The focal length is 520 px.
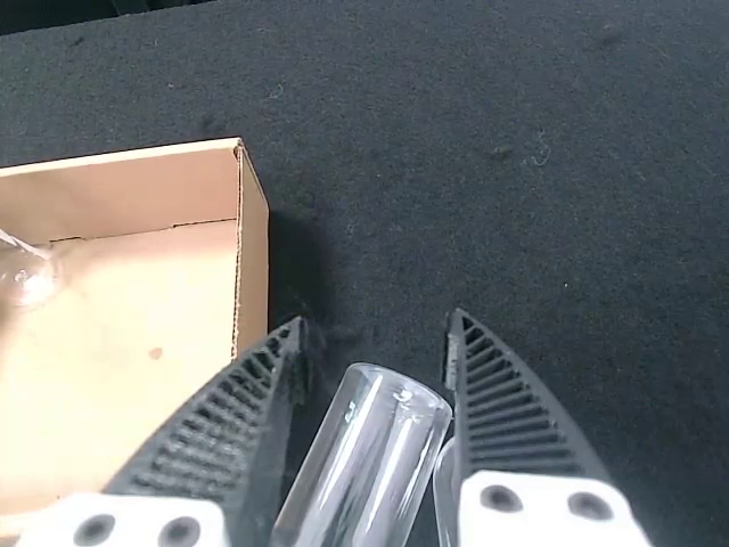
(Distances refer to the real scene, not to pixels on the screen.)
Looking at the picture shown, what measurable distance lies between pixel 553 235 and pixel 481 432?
6.53 inches

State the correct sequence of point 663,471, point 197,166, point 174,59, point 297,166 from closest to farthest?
point 663,471 → point 197,166 → point 297,166 → point 174,59

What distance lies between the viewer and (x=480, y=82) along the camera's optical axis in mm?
291

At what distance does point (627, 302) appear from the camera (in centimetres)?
21.8

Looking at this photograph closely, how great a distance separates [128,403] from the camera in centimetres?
22.2

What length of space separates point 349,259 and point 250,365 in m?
0.136

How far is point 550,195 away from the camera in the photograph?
0.816ft

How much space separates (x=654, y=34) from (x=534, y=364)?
0.210 m

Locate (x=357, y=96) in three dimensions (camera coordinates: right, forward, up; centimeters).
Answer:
(-0.1, 29.8, 9.8)

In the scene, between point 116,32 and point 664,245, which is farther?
point 116,32

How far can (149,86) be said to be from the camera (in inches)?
12.86

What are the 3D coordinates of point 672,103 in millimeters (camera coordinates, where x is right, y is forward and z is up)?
(161, 265, 84)

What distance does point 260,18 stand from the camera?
345mm

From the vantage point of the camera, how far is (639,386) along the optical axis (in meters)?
0.201

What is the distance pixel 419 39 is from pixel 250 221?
172 mm

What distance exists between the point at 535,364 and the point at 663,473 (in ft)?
0.185

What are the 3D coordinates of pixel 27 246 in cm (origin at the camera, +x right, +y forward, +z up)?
(-16.0, 25.2, 1.0)

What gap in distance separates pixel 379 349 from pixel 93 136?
221 mm

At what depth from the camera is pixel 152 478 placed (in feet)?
0.276

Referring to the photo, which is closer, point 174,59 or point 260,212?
point 260,212

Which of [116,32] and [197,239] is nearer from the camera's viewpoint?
[197,239]

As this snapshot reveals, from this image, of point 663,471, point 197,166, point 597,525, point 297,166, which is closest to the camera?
point 597,525

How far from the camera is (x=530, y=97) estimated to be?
0.281 metres
